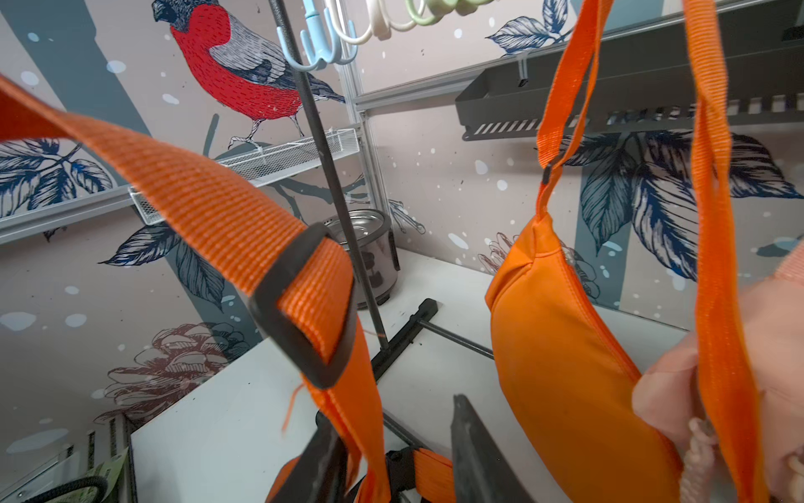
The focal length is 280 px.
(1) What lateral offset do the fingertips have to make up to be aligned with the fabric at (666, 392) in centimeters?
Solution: right by 18.0
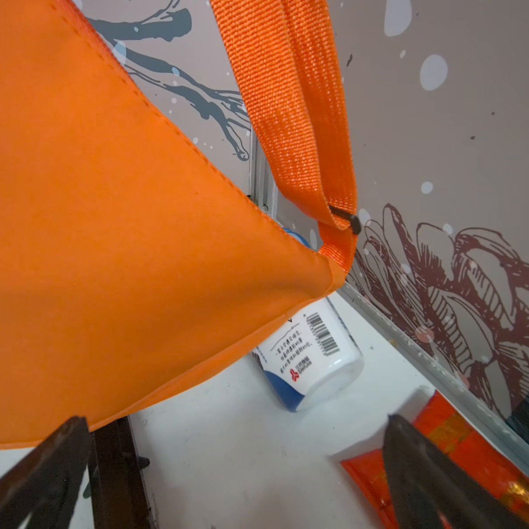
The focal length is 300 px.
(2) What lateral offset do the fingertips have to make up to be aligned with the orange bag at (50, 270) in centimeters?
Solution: left by 6.7
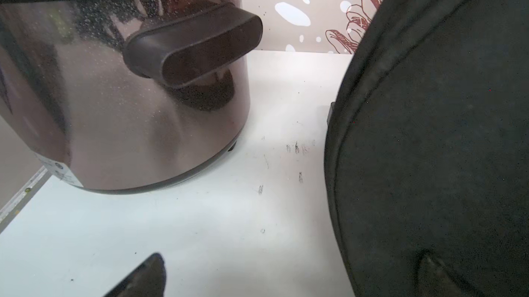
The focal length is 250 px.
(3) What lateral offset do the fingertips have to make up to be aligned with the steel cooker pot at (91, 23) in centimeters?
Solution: left by 9.6
